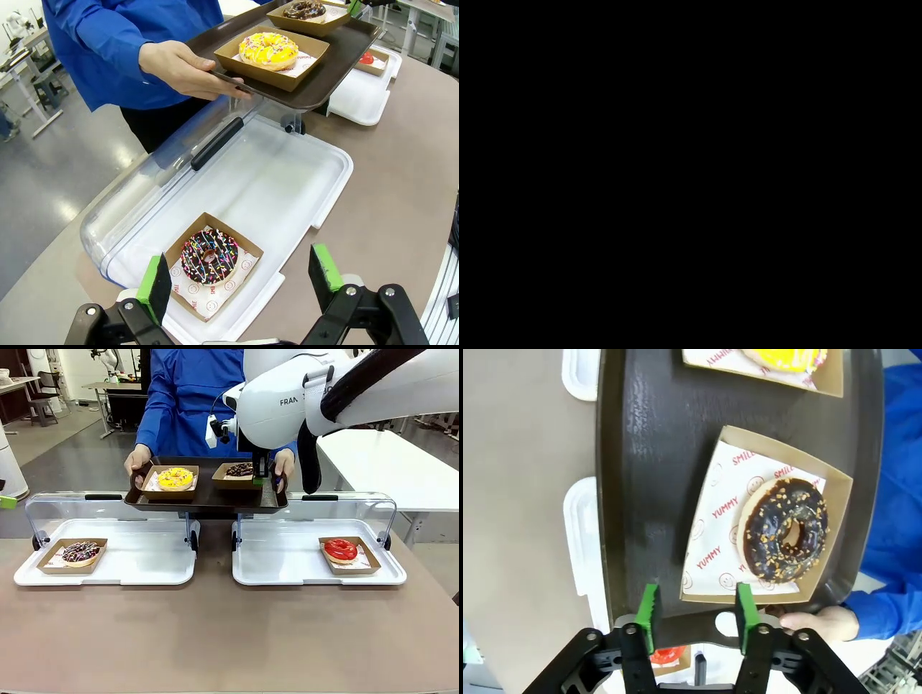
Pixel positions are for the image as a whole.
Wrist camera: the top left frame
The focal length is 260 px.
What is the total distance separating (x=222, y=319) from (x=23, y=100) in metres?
4.593

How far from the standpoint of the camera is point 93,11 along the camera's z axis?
37.9cm

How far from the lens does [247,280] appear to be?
1.291ft

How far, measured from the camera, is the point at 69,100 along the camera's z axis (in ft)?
8.909

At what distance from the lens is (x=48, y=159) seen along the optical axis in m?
2.109

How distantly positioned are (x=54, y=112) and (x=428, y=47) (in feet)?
15.643

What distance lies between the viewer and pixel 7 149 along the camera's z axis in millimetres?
2432

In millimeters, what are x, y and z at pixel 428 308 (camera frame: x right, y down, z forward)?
(404, 268, 364)

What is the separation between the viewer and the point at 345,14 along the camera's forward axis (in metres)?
0.408

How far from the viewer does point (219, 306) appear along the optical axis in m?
0.367

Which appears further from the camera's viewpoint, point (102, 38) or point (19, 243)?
point (19, 243)

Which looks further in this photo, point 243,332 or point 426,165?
point 426,165

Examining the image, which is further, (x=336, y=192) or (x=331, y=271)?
(x=336, y=192)

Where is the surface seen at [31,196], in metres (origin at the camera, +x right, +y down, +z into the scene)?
(-1.767, 0.181, 1.851)

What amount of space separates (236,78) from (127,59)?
0.578 feet

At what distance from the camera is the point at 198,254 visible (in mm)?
398

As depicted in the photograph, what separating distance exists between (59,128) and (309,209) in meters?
2.825
